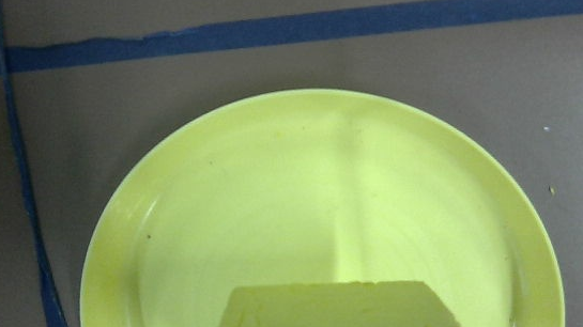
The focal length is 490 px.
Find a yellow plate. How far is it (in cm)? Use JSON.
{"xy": [300, 184], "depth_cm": 20.4}
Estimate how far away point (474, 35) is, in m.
0.190
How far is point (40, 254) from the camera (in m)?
0.223
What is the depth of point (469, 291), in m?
0.209
